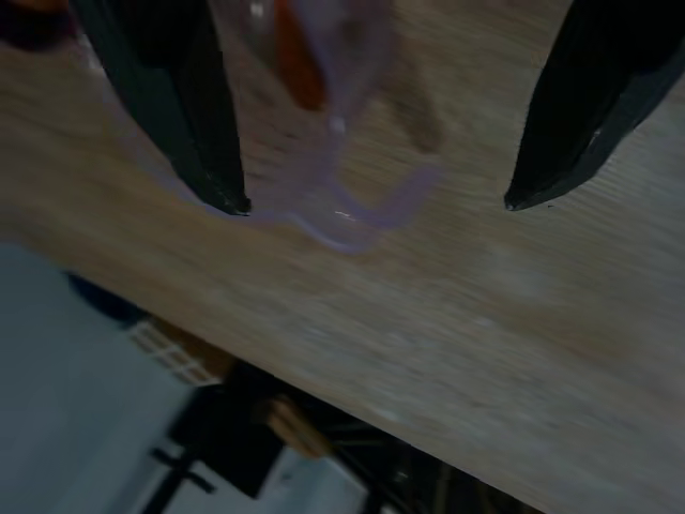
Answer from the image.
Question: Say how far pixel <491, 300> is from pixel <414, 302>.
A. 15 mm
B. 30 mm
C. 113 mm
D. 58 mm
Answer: D

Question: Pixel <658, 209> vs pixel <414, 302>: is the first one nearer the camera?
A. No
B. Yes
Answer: B

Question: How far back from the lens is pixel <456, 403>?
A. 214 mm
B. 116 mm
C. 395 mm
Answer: C

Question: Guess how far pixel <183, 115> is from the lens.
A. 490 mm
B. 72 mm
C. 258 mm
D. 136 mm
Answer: B

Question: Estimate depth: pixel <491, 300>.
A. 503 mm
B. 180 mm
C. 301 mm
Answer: C

